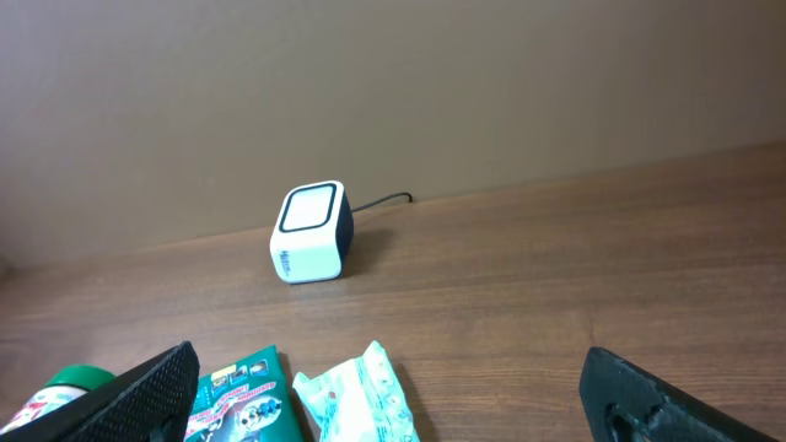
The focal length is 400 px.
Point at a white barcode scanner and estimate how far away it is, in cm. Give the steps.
Position in the image: (315, 226)
Edge pixels: (272, 238), (352, 226)
Span in pixels = sqrt((352 - 272)**2 + (238 - 226)**2) = 81 px
Physical span ~ 10.3 cm
Distance = focal length * physical span / span in pixels = 400 * 10.3 / 81 = 50.9 cm
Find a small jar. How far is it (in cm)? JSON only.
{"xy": [77, 379], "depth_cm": 33.8}
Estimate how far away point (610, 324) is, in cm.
32.6
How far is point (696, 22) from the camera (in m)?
0.469
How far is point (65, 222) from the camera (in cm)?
77.9
